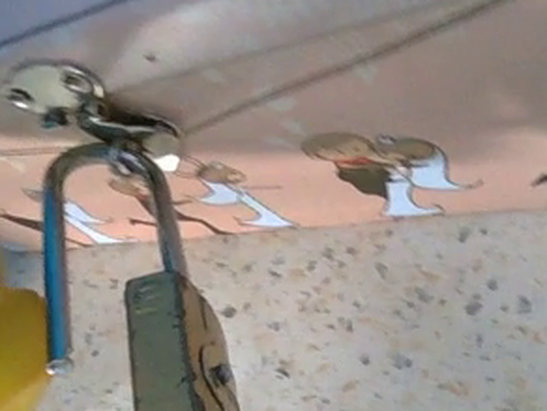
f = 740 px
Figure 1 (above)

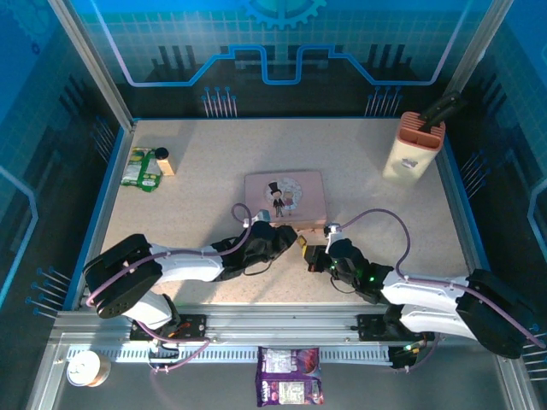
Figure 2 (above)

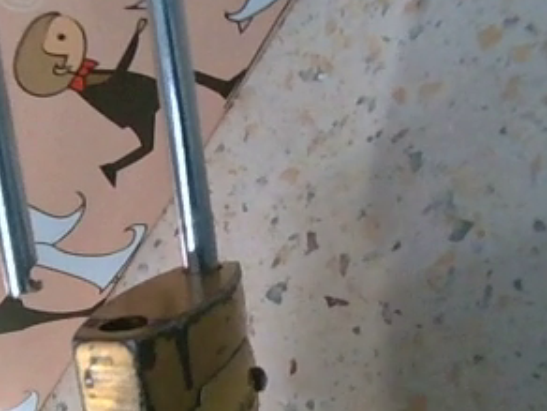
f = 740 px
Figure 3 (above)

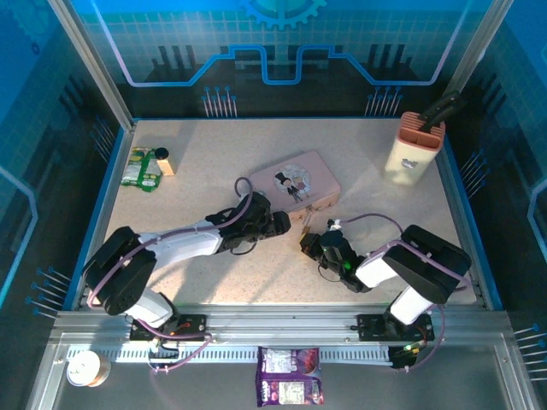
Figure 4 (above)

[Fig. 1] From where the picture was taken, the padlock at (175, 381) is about three inches away.
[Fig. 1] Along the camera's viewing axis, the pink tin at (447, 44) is four inches out.
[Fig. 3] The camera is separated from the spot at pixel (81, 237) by five inches.
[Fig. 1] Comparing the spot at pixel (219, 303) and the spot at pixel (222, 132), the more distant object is the spot at pixel (219, 303).
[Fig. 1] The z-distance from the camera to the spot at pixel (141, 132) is five inches.
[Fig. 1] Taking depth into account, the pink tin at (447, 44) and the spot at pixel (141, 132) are two inches apart.
